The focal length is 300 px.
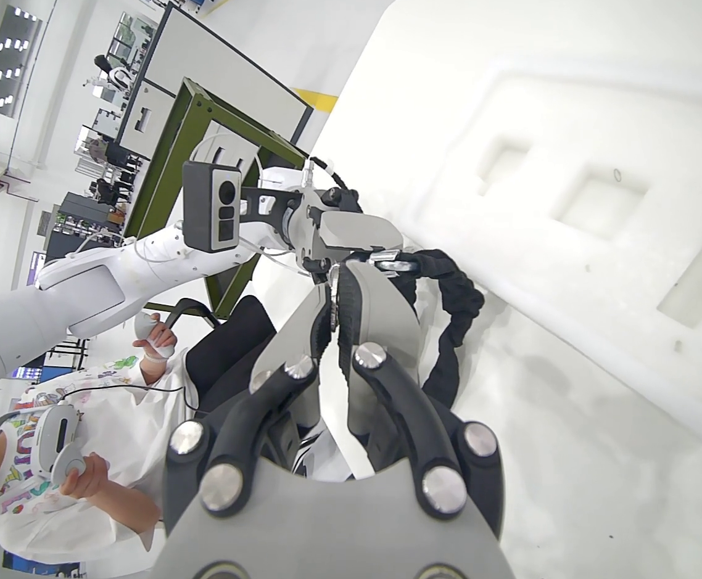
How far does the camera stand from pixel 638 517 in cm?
19.1

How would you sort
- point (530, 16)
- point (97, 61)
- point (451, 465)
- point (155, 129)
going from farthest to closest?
point (97, 61) → point (155, 129) → point (530, 16) → point (451, 465)

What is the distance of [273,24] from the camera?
8.452 ft

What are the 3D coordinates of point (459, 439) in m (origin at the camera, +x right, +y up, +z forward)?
(0.025, -0.036, 0.069)

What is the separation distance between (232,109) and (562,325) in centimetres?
113.8

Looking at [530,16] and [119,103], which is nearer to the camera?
[530,16]

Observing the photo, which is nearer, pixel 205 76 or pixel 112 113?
pixel 205 76

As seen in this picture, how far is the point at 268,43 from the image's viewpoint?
8.497 ft

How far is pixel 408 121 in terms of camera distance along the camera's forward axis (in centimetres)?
40.7

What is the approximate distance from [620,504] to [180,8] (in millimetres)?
2103

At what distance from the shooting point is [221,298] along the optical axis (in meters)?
1.148

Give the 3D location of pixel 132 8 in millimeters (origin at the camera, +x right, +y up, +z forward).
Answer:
(-3239, 4171, 3834)

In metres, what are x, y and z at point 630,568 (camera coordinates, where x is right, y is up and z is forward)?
(0.202, -0.201, 0.186)

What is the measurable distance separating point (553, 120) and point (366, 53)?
39.4 cm

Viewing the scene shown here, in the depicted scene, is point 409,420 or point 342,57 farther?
point 342,57

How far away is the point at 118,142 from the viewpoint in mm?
1292

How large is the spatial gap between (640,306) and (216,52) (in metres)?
1.984

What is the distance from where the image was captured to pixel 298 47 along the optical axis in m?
2.169

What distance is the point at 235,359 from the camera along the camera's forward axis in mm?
758

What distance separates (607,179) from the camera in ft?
0.726

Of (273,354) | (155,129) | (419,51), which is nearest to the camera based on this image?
(273,354)

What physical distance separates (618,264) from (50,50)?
21.668 ft

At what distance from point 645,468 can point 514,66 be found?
375 millimetres
